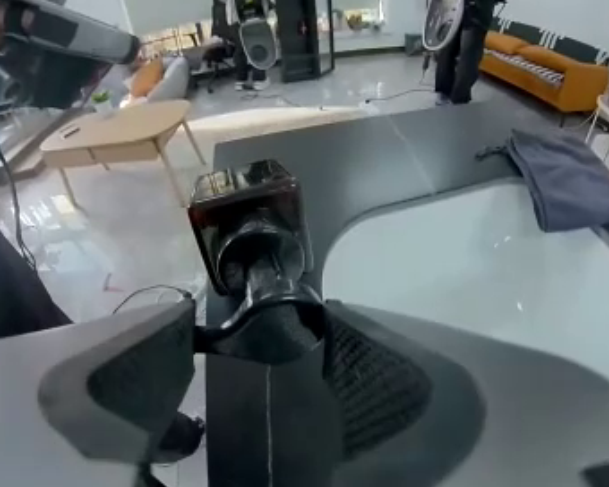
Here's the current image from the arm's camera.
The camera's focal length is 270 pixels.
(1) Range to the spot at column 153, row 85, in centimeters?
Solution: About 207.2 centimeters.
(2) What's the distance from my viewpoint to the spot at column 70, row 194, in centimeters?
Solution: It's 134.2 centimeters away.
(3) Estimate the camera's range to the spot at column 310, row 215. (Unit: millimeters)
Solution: I'd say 258 millimeters.
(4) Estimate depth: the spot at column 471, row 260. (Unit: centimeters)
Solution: Looks like 24.1 centimeters.
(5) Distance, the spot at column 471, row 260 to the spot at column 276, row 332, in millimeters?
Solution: 210 millimeters
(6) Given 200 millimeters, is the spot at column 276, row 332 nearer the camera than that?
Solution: Yes
